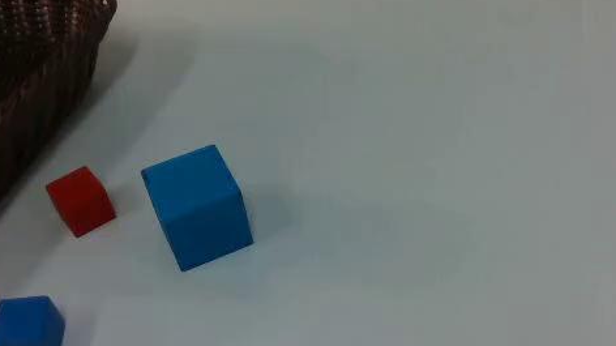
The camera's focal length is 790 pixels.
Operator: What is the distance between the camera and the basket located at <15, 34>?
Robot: Roughly 62.9 cm.
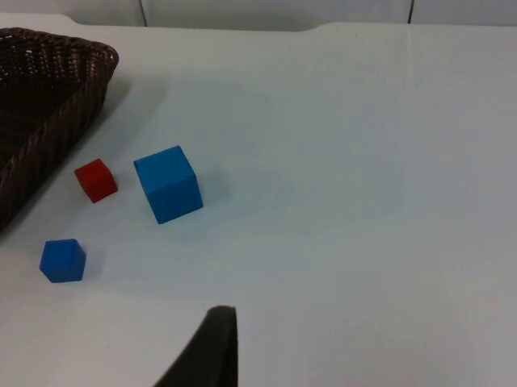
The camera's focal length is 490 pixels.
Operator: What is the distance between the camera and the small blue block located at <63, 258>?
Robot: Roughly 44.2 cm.
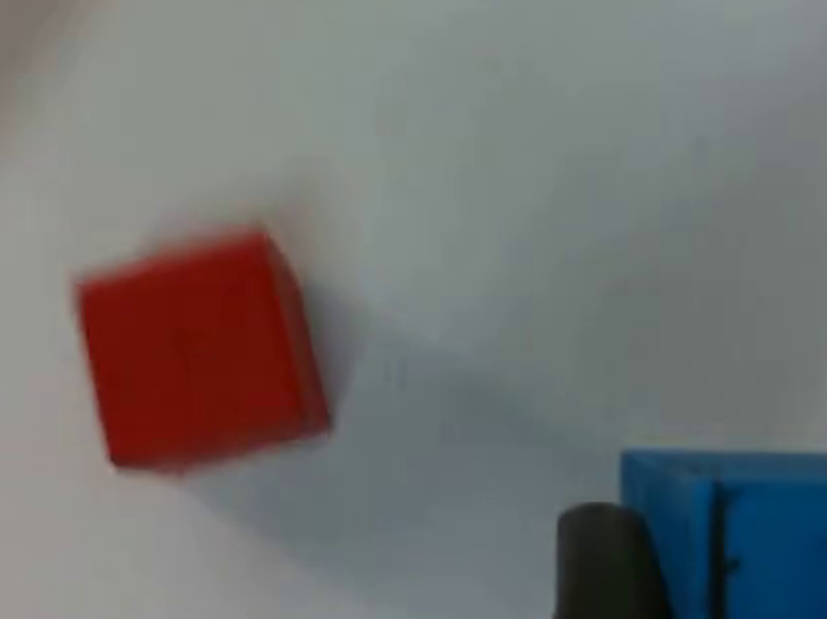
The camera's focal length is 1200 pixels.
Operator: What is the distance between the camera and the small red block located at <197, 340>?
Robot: Roughly 16.7 cm.
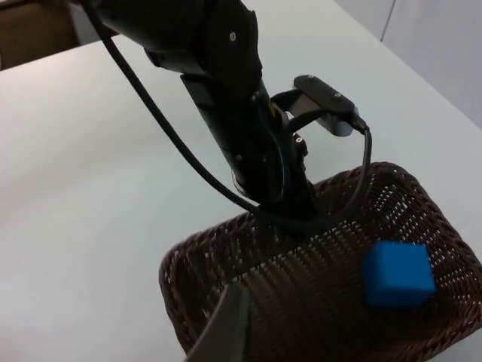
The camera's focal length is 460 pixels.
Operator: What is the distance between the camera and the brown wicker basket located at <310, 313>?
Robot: Roughly 48.2 cm.
